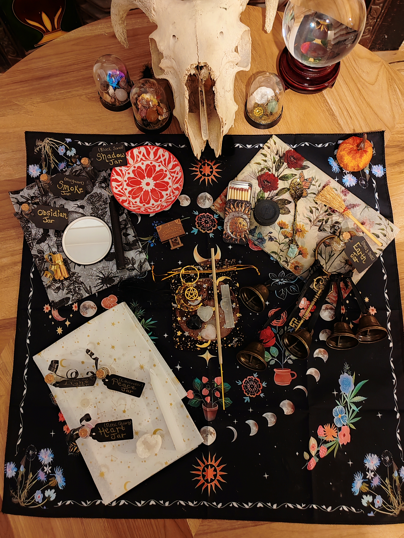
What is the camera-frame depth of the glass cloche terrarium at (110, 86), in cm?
57.1
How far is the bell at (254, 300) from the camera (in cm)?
55.1
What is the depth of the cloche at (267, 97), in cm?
55.8
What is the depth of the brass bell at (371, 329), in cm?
53.0
